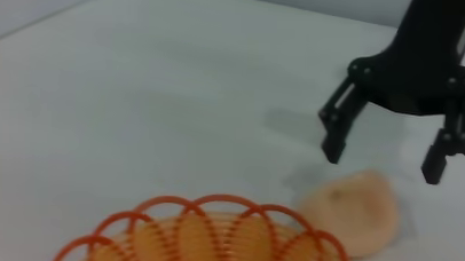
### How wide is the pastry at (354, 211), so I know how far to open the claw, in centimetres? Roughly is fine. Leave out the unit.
5

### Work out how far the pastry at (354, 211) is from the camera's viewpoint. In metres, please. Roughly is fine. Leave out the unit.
0.44

